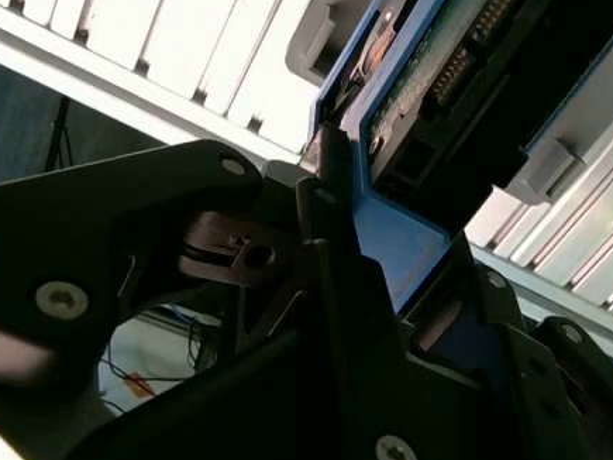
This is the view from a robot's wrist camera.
- i need the depth for the blue bracket at pixel (405, 249)
(A) 8 centimeters
(B) 13 centimeters
- B
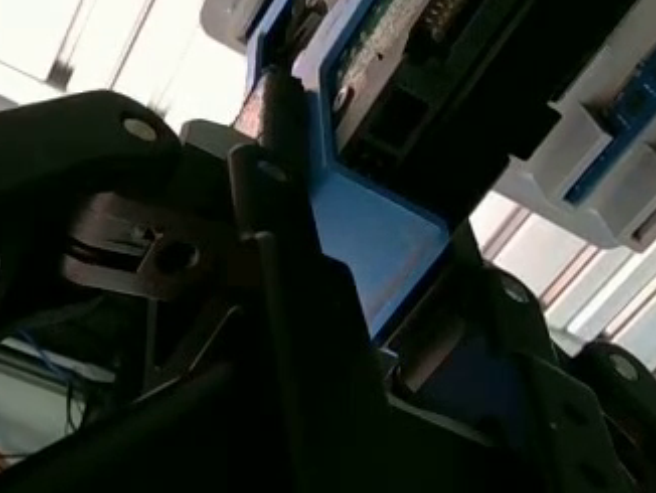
- i need the depth for the point at (51, 105)
(A) 7 centimeters
(B) 15 centimeters
(C) 23 centimeters
(D) 10 centimeters
- D
